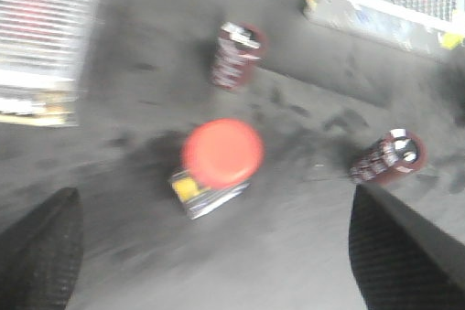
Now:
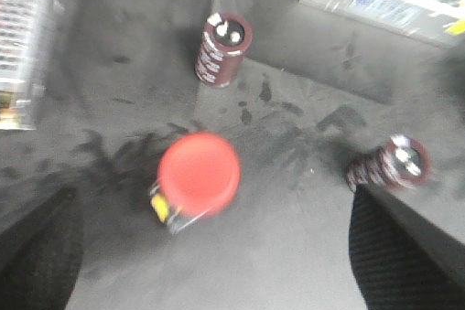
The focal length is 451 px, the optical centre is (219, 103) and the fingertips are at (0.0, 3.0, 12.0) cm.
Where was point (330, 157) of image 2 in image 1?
[335, 154]
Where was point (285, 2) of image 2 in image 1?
[291, 19]
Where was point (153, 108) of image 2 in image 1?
[175, 109]
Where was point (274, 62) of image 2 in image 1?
[282, 70]
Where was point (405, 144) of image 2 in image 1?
[402, 135]
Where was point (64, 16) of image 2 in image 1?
[96, 28]
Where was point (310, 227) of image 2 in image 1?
[318, 214]
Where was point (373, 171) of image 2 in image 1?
[374, 161]
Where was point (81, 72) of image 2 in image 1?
[111, 78]
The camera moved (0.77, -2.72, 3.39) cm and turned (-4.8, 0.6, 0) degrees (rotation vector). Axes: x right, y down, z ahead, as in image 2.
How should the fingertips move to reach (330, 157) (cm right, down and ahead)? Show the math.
Same point in image 1: (335, 154)
Lens distortion: small
Corrected for the turn = (335, 154) rotated by (4.8, -0.6, 0) degrees = (329, 116)
Shift in y = 116 - 157 = -41 px
Pixels from centre = 116 - 103 = 13 px
Depth = (focal length * move down - pixels from centre * move ahead) / shift = (451 * (-2.72) - 13 * 3.39) / (-41) = (-1226.72 - 44.07) / (-41) = -1270.79 / (-41) = 31.0 cm
Right of the camera = (x - centre x) * depth / focal length = (330 - 219) * 31.0 / 451 = 7.6 cm
Down from the camera = (y - centre y) * depth / focal length = (157 - 103) * 31.0 / 451 = 3.7 cm
Offset = (right, down, depth) - fingertips = (7.6, 3.7, 31.0) - (0.0, 3.0, 12.0) = (7.6, 0.7, 19.0) cm
Between the fingers? no
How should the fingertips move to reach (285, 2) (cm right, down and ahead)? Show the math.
Same point in image 1: (291, 19)
Lens distortion: small
Corrected for the turn = (291, 19) rotated by (4.8, -0.6, 0) degrees = (288, -21)
Shift in y = -21 - 2 = -23 px
Pixels from centre = -21 - 103 = -124 px
Depth = (focal length * move down - pixels from centre * move ahead) / shift = (451 * (-2.72) - (-124) * 3.39) / (-23) = (-1226.72 - (-420.36)) / (-23) = -806.36 / (-23) = 35.1 cm
Right of the camera = (x - centre x) * depth / focal length = (285 - 219) * 35.1 / 451 = 5.1 cm
Down from the camera = (y - centre y) * depth / focal length = (2 - 103) * 35.1 / 451 = -7.9 cm
Offset = (right, down, depth) - fingertips = (5.1, -7.9, 35.1) - (0.0, 3.0, 12.0) = (5.1, -10.9, 23.1) cm
Between the fingers? no
